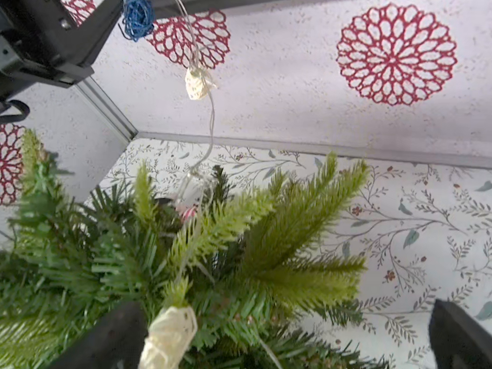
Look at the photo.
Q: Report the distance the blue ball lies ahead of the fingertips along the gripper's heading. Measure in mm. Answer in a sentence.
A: Along the gripper's pointing direction, the blue ball lies ahead of the fingertips by 192 mm.
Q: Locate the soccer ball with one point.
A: I can't tell, because I don't see any soccer ball.
